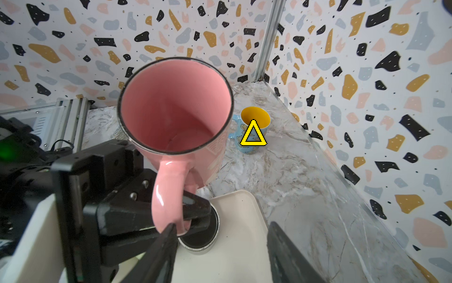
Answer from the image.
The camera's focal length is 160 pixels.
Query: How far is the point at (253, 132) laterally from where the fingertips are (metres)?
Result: 0.086 m right
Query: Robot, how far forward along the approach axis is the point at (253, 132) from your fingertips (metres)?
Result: roughly 0.317 m
